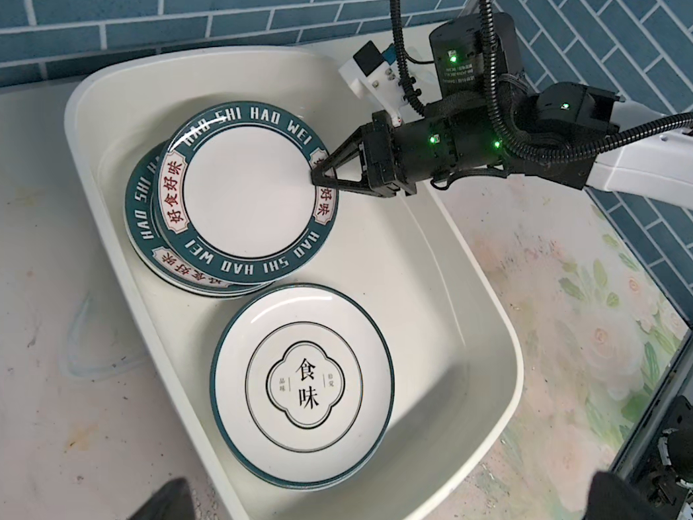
Along the gripper's pointing direction, how far is the fingertip plane from the green-lettered plate seen at (246, 201)?
Approximately 389 mm.
From the jaws, how far left or right is the green-lettered plate seen at (246, 201)?
For the green-lettered plate seen at (246, 201): 150 mm to the left.
